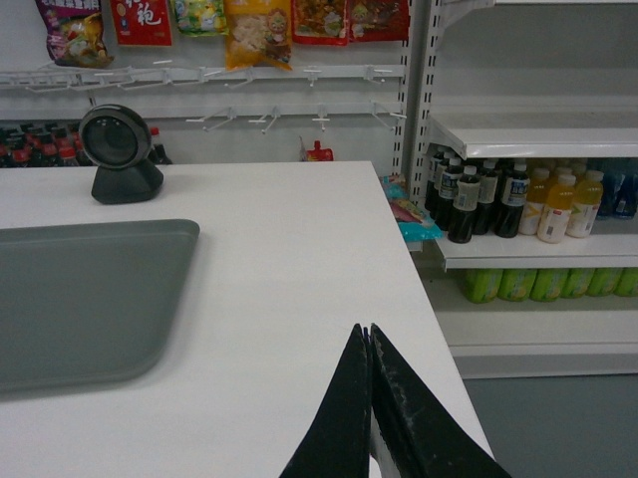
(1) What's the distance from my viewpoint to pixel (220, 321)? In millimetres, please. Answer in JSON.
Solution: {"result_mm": 363}
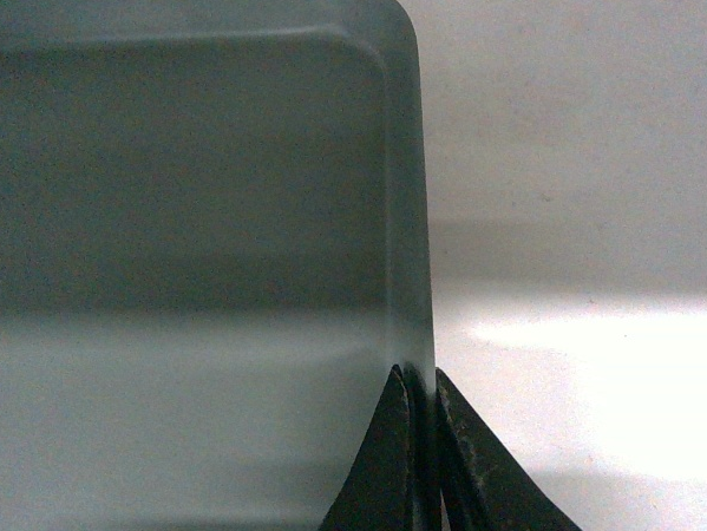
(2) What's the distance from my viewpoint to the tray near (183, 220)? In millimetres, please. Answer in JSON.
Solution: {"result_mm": 130}
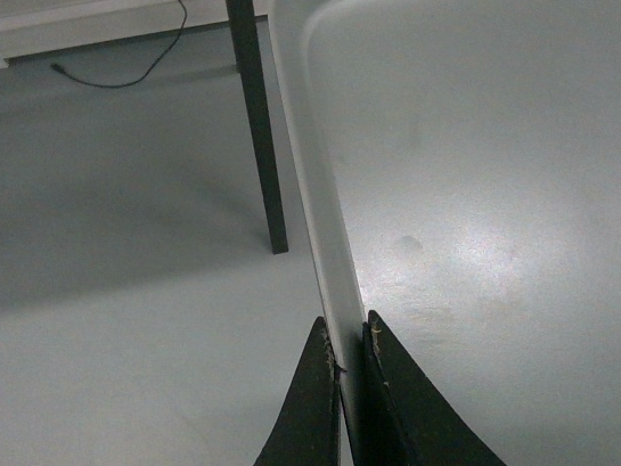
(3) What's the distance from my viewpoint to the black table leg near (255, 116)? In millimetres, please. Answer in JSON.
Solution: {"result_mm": 765}
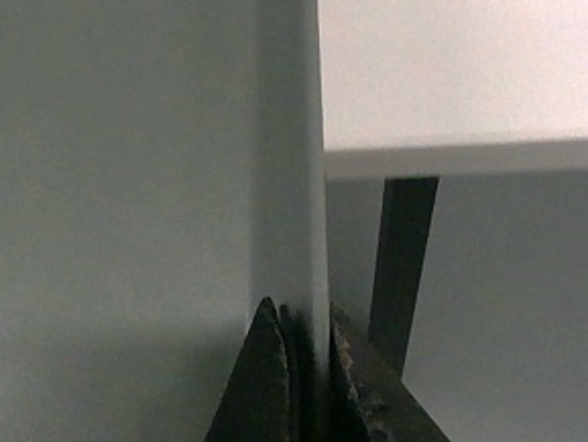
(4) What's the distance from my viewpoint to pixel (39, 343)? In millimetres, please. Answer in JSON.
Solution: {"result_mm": 108}
